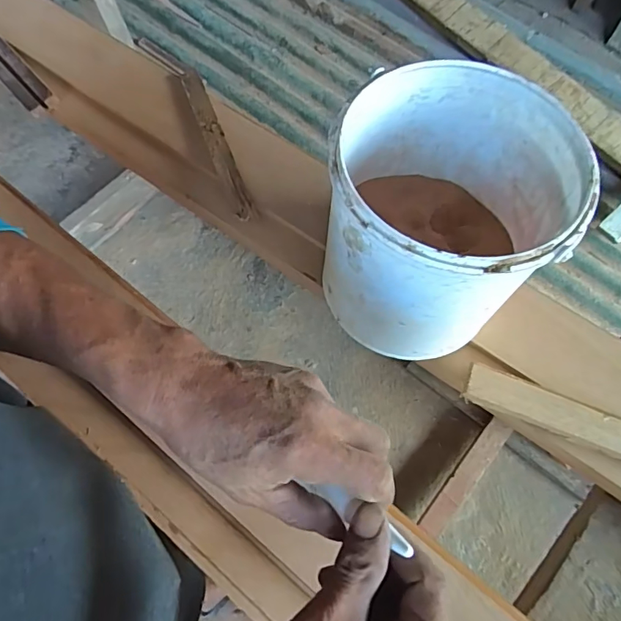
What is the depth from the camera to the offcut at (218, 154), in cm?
55.5
